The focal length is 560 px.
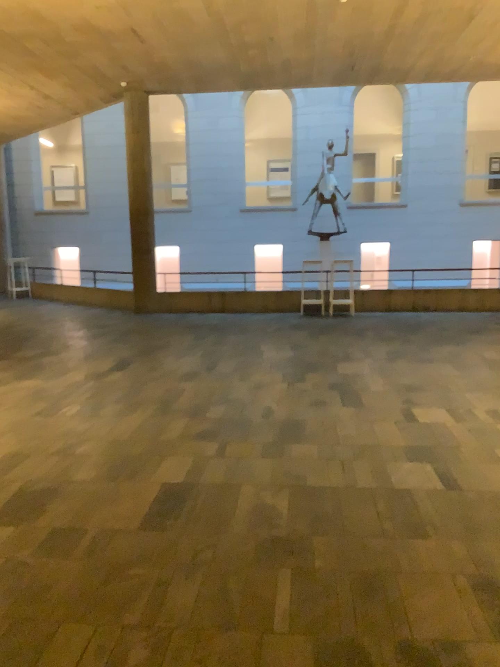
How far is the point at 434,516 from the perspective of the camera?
3.15 m

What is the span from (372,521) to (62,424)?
281 centimetres

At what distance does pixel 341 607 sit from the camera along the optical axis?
2.38m

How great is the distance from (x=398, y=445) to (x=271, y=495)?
128cm

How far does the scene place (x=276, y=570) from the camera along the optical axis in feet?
8.69

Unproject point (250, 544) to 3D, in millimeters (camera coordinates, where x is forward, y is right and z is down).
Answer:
(2875, 6, 1124)

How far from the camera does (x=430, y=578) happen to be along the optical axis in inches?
101

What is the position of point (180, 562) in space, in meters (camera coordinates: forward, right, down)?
(2.72, -0.34, 1.15)

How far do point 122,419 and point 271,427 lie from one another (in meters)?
1.30

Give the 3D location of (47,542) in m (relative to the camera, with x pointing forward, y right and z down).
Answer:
(2.92, -1.06, 1.13)

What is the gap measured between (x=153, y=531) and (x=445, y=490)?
70.8 inches

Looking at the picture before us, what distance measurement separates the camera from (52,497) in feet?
11.2

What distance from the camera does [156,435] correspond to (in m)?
4.48

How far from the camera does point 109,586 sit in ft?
8.34

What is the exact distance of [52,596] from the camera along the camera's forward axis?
247cm

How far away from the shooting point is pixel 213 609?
2369mm
